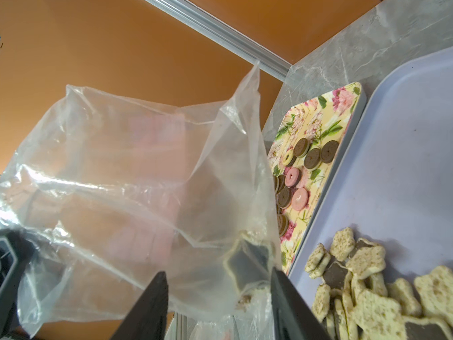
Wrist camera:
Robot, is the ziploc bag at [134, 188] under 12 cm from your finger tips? yep
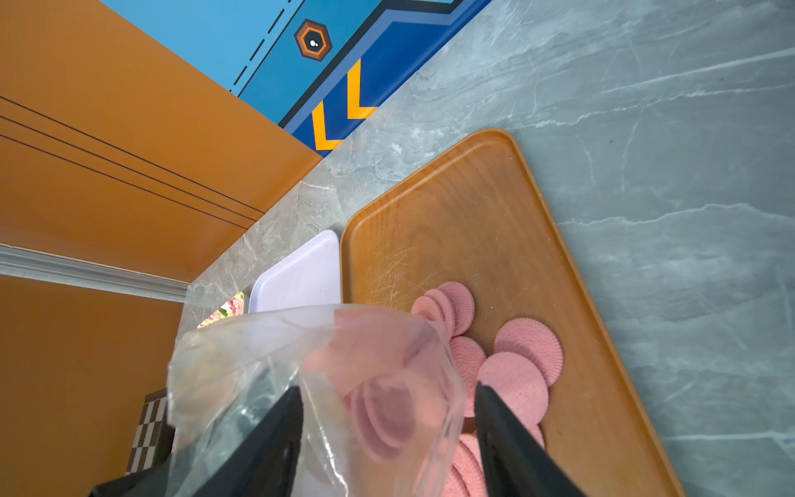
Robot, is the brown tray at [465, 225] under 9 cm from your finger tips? nope
